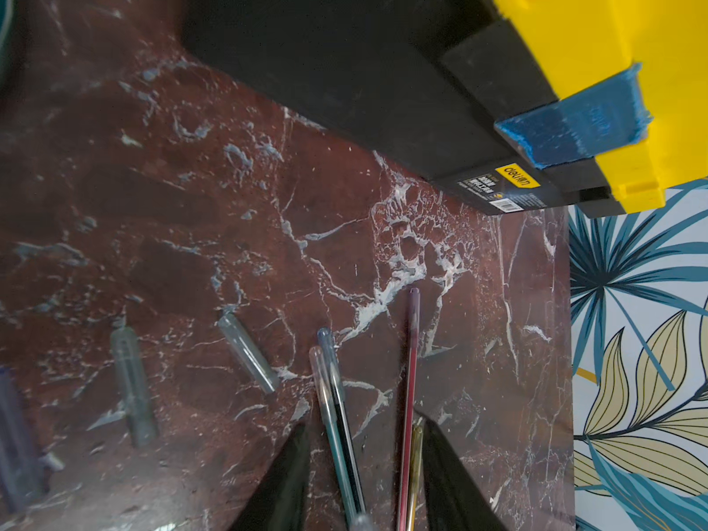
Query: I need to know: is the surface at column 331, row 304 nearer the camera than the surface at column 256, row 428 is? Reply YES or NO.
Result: NO
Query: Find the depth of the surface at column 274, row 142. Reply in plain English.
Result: Close to 18.4 cm.
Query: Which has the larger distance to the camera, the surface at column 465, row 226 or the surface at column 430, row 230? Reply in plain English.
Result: The surface at column 465, row 226 is deeper.
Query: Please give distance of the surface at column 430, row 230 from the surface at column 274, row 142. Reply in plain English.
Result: About 16.4 cm, straight-line.
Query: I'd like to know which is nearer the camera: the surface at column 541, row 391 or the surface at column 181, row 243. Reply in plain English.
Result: The surface at column 181, row 243 is nearer the lens.
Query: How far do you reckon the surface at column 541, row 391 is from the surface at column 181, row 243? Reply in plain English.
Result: My estimate is 53.3 cm.
